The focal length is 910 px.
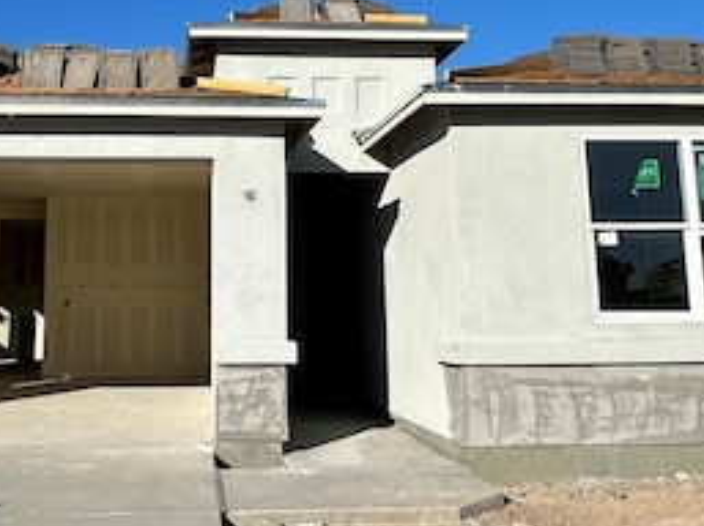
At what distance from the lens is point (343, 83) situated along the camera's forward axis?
47.3 ft

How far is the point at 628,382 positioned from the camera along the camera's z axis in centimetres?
900

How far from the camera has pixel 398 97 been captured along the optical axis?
14502 mm

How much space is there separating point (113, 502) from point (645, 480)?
16.0 feet

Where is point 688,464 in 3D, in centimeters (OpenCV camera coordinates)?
(301, 175, 916)

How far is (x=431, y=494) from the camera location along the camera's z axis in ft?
24.9

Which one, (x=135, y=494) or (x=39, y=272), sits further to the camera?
(x=39, y=272)

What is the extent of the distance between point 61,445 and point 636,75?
6986mm

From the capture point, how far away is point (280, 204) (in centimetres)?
852

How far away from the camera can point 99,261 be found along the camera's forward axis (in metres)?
14.3

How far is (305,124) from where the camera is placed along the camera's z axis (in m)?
8.79

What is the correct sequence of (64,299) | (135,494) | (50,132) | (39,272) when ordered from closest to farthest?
(135,494), (50,132), (64,299), (39,272)

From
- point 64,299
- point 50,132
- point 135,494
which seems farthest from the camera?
point 64,299

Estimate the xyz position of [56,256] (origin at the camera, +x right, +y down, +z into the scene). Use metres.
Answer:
(-4.74, -0.11, 14.21)

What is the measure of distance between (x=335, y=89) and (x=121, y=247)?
4.27 m

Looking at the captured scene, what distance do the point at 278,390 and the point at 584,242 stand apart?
3213 millimetres

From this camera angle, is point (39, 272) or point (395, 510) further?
point (39, 272)

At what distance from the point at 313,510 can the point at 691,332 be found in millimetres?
4173

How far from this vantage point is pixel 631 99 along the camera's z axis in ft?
29.2

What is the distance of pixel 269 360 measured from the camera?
8421 mm

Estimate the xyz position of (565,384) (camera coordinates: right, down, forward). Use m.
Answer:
(1.90, 1.05, 8.89)

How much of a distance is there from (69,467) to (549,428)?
428 cm

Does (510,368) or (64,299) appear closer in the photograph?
(510,368)
